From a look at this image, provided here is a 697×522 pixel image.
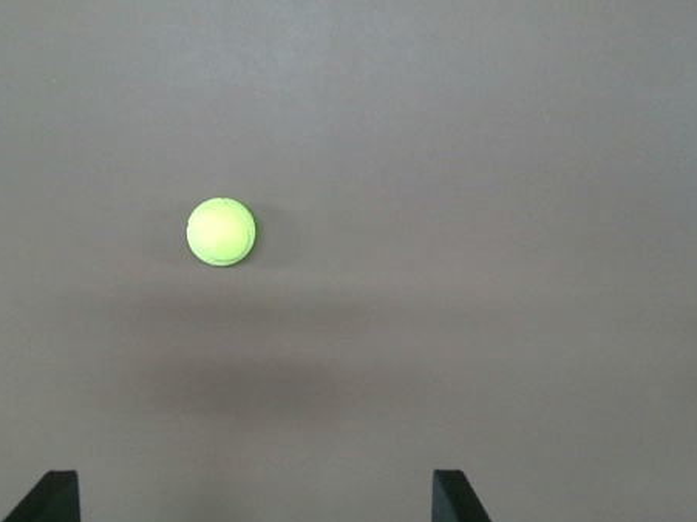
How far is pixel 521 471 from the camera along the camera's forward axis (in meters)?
0.69

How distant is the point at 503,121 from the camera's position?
614mm

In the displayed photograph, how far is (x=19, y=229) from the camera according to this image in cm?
58.7

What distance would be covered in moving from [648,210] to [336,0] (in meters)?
0.39

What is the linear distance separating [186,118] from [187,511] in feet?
1.42

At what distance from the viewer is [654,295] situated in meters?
0.66

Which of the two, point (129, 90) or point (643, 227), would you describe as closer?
point (129, 90)

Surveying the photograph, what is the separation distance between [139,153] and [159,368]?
22.8 centimetres

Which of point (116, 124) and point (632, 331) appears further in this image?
point (632, 331)

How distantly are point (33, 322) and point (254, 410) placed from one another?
0.25m

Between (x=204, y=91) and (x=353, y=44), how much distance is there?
0.15 meters

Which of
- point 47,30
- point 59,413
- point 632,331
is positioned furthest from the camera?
point 632,331

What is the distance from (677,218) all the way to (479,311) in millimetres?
225

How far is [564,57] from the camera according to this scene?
0.61 m

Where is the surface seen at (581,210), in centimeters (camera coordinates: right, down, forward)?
(23.9, -5.2, 63.9)

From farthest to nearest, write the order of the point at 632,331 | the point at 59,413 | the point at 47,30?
the point at 632,331, the point at 59,413, the point at 47,30

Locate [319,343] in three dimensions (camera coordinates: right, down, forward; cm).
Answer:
(-3.2, 8.8, 64.0)

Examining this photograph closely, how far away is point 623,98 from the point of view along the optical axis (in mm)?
621

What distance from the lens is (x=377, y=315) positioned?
64.0 centimetres

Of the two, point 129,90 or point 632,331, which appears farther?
point 632,331

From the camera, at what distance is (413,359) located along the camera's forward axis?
65.3cm

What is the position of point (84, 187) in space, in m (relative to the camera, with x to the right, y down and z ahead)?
(-0.269, -0.075, 0.586)

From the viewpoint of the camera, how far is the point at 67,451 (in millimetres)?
636
